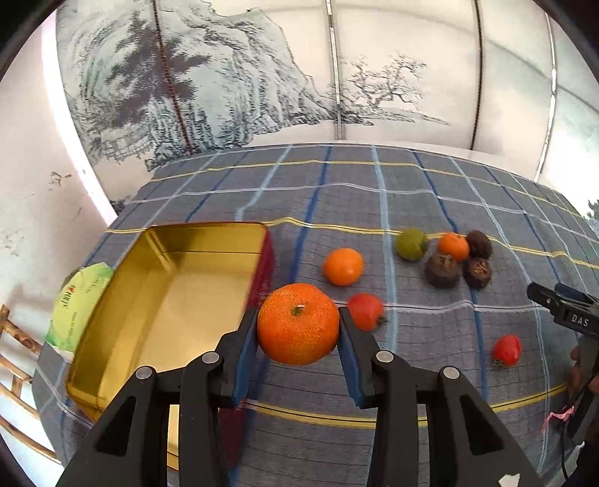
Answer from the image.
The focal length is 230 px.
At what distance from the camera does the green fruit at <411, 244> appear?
22.5 centimeters
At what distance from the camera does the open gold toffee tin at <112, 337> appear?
18.8 centimeters
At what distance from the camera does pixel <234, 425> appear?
12.6 centimeters
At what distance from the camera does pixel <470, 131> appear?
54.8 centimeters
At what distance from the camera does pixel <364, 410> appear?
14.3 centimeters
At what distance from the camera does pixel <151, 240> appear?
26.2 centimeters
